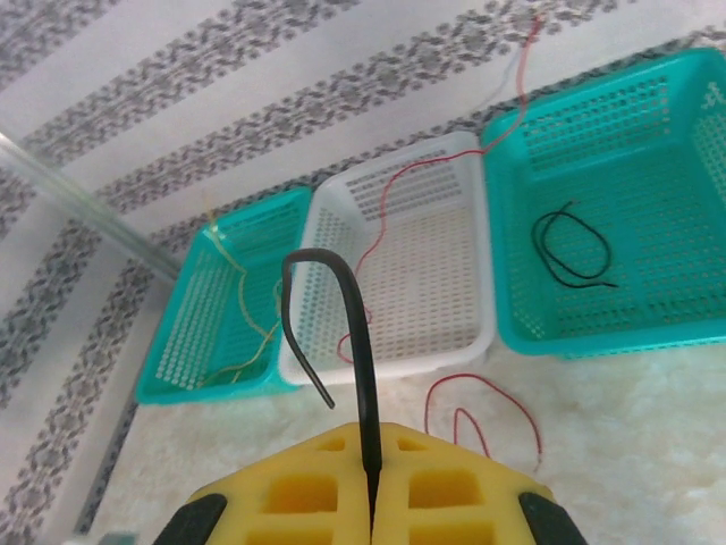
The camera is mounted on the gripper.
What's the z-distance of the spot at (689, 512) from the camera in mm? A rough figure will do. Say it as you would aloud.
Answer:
three hundred sixty-seven millimetres
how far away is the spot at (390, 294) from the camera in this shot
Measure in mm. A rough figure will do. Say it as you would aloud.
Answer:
six hundred forty-eight millimetres
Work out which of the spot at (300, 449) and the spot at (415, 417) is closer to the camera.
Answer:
the spot at (300, 449)
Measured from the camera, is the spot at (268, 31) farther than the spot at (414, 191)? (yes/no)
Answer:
no
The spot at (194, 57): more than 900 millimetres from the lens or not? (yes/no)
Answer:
no
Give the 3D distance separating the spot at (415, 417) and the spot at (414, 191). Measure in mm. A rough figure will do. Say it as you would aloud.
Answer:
three hundred thirty-nine millimetres
